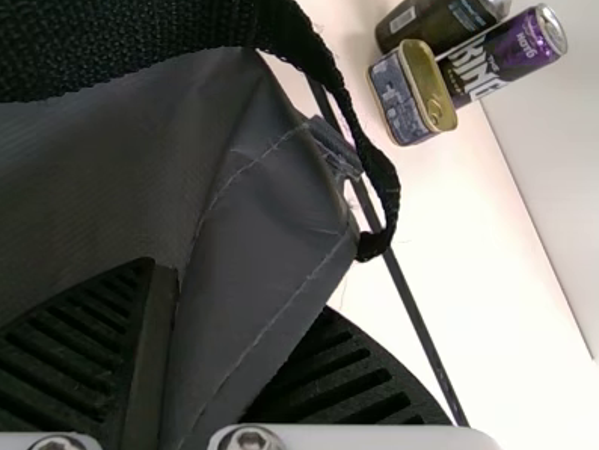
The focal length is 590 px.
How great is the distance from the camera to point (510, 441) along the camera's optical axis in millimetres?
597

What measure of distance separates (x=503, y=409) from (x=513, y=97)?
1.223 ft

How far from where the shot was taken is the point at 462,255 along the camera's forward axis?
2.094 ft

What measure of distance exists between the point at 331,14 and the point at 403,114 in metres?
0.128

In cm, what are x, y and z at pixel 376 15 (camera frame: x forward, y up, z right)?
(66.7, 23.2, 8.4)

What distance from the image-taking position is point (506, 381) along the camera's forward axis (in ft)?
2.046

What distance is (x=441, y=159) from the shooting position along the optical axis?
668mm

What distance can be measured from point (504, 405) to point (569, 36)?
1.350ft

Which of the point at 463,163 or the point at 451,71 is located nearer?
the point at 451,71

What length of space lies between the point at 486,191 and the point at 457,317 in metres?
0.185

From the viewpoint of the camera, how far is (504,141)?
76.9 cm

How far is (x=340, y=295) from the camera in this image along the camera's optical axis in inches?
19.53

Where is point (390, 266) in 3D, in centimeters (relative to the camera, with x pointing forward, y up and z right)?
(55.2, -3.8, 8.1)

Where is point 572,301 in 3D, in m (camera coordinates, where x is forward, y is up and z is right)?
(0.764, -0.094, 0.333)

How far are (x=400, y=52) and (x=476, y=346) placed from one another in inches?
11.78

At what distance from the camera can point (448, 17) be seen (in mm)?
596

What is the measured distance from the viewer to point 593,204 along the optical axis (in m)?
0.721

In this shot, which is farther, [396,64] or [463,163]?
[463,163]

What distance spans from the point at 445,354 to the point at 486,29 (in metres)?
0.318

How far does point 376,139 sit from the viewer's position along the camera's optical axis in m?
0.595

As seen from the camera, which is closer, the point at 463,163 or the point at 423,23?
the point at 423,23
